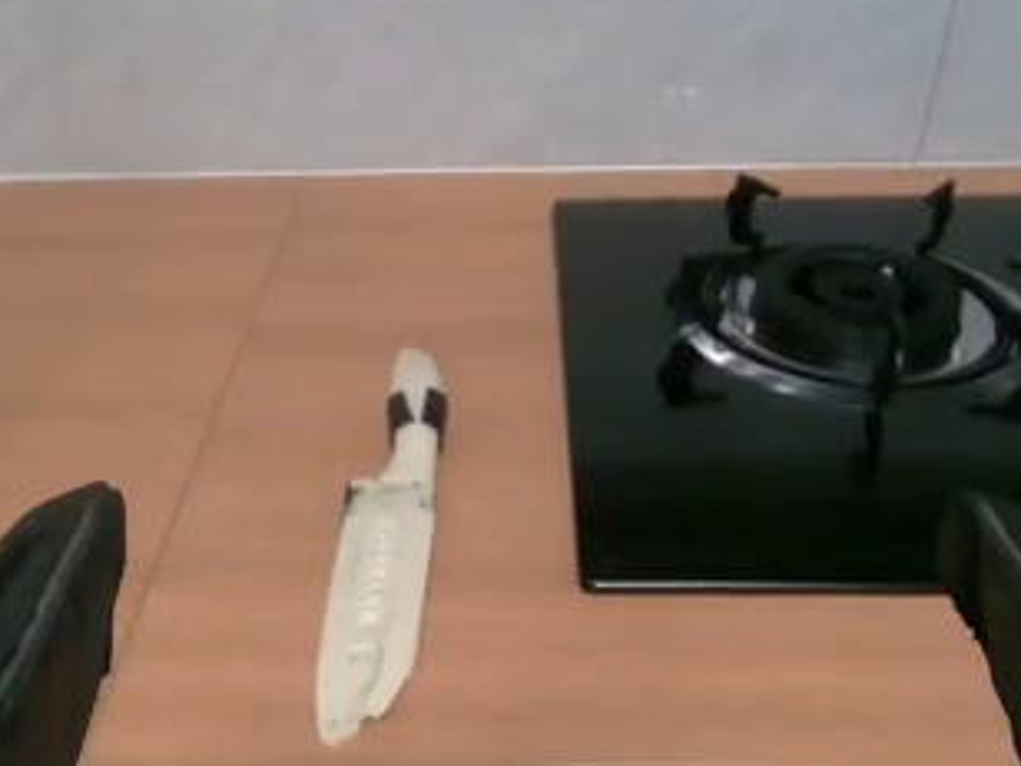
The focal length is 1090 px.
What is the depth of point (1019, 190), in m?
0.81
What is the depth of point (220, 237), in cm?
76.4
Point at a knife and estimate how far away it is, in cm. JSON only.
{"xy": [379, 555], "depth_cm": 48.6}
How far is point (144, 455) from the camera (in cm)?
56.7
